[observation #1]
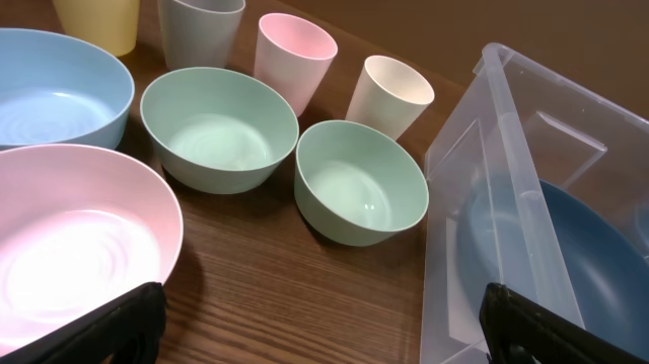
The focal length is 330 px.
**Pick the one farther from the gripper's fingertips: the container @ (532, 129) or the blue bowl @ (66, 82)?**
The container.

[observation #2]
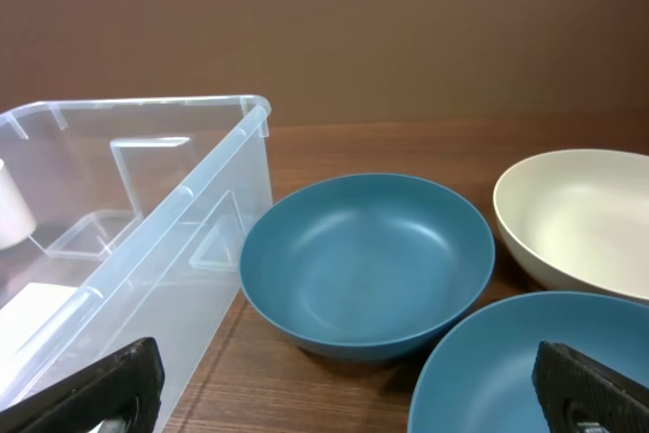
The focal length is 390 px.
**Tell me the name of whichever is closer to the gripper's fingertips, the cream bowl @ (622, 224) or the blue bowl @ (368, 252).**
The blue bowl.

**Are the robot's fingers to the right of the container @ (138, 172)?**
Yes.

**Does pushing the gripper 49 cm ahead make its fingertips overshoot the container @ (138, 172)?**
Yes.

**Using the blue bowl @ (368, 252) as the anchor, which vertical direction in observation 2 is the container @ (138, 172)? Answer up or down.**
Up.

